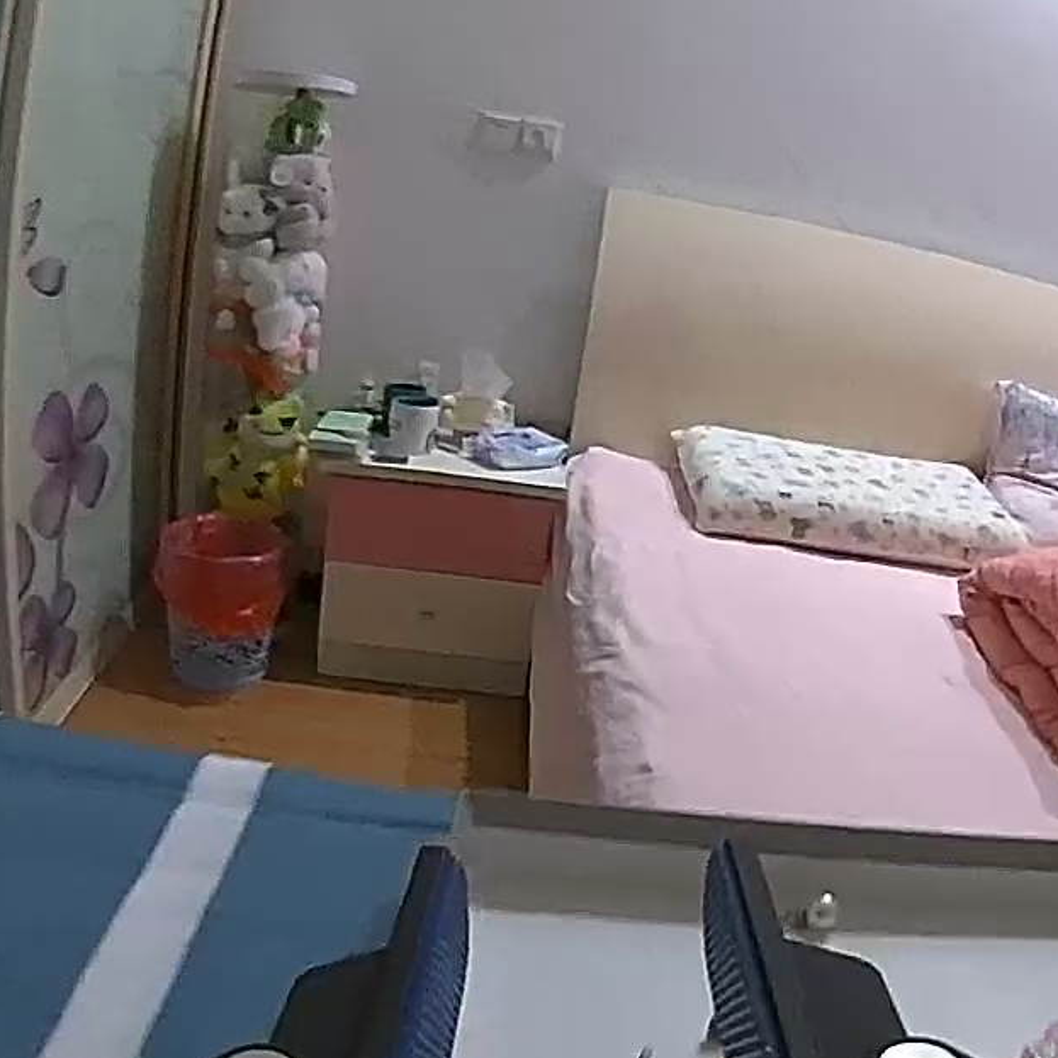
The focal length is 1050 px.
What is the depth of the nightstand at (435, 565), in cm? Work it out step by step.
Real size ≈ 46.7 cm
Edges: (423, 687), (447, 454)
Size in the image = √((447 - 423)² + (687 - 454)²) = 234 px
Depth = focal length × real size / size in the image = 1050 × 46.7 / 234 = 209.6 cm
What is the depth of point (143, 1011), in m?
0.278
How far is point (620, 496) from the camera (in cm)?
195.0
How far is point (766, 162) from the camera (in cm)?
207.2
